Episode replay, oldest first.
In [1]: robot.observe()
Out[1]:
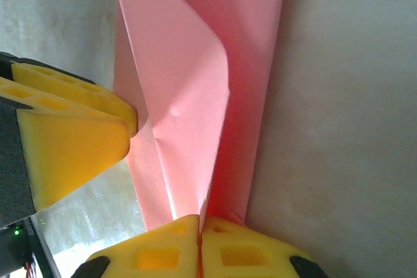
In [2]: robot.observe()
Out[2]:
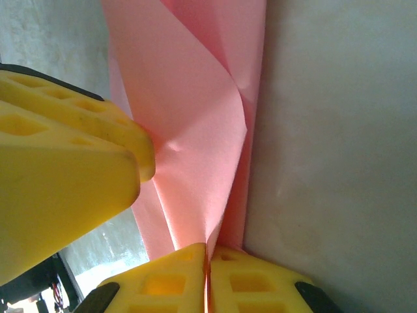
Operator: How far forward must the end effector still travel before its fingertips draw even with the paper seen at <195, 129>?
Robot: 0.5 inches
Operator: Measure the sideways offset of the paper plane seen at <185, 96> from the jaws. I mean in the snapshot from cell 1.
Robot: left 0.2 inches
